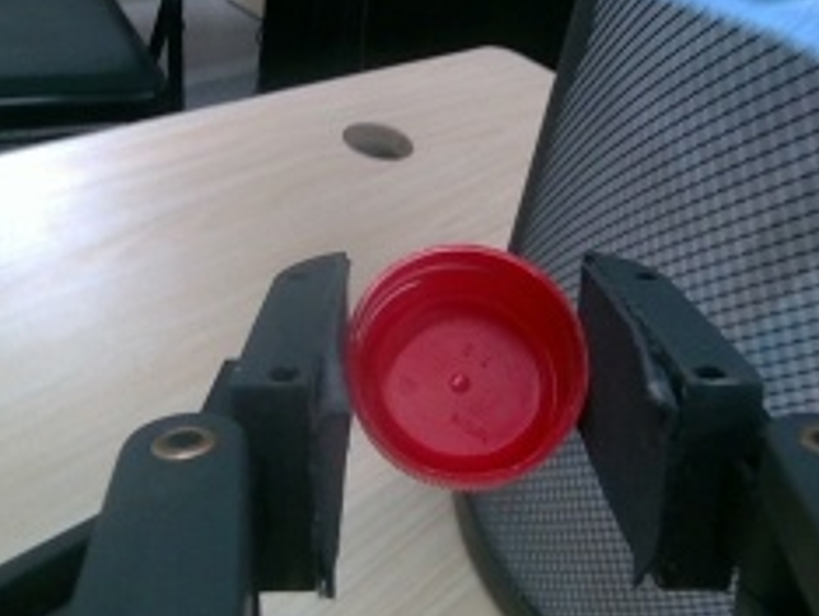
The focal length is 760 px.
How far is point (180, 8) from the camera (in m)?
1.060
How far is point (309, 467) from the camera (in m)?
0.075
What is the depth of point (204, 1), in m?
2.065
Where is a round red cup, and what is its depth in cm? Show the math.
Position in the image: (467, 365)
Endpoints: (467, 246), (467, 488)
Apparent span = 488 - 246 = 242 px
True span ≈ 3.0 cm
Depth = focal length × true span / apparent span = 760 × 3.0 / 242 = 9.4 cm
